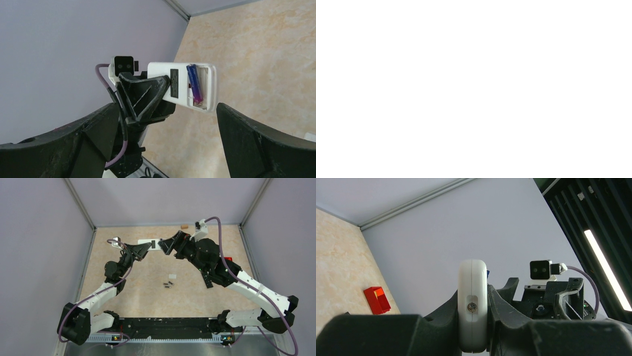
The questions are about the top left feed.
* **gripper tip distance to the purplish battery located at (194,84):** 5.4 cm
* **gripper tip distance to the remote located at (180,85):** 6.9 cm
